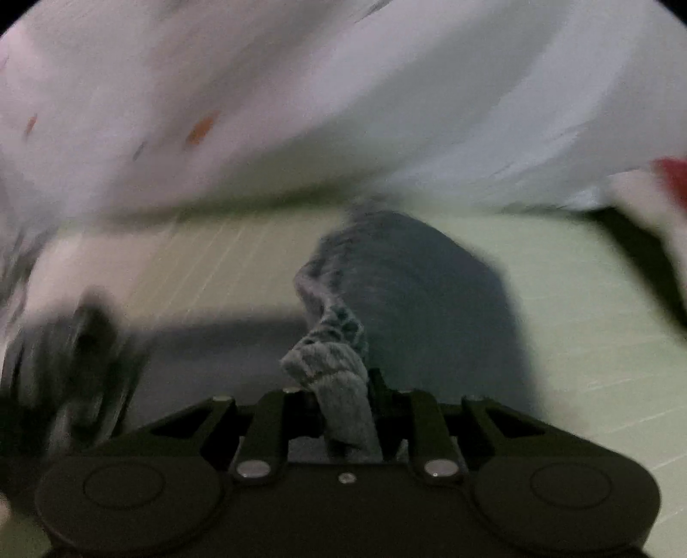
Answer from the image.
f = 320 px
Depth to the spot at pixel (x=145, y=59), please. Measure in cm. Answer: 29.3
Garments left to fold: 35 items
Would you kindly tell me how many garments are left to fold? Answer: 35 items
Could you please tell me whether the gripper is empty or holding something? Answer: Holding something
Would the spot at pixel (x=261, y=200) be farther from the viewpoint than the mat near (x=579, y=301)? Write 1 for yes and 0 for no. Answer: 1
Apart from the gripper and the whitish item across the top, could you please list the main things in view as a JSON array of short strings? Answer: ["grey cloth item", "dark bunched item on the left", "pale green lined surface", "red and whitish item at the right edge"]
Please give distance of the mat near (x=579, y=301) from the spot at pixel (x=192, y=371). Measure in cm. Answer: 38.4
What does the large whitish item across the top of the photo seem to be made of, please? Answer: Fabric
